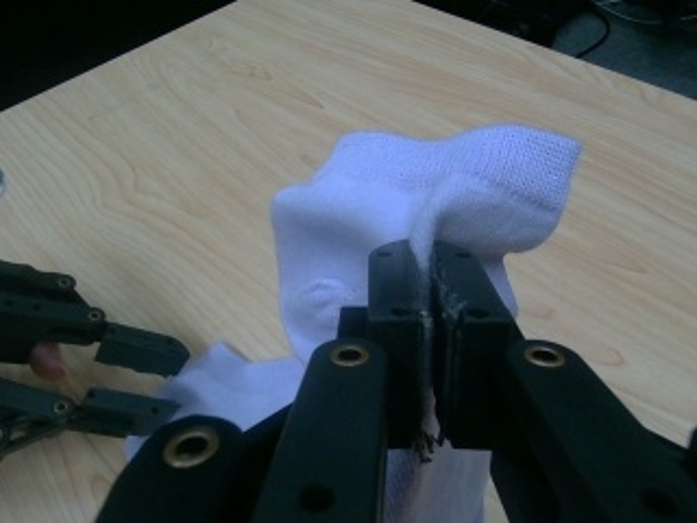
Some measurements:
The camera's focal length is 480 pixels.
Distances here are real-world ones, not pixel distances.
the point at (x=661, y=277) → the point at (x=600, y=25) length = 166.9 cm.
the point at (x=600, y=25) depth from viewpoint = 156.0 cm.
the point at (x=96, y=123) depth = 42.2 cm.
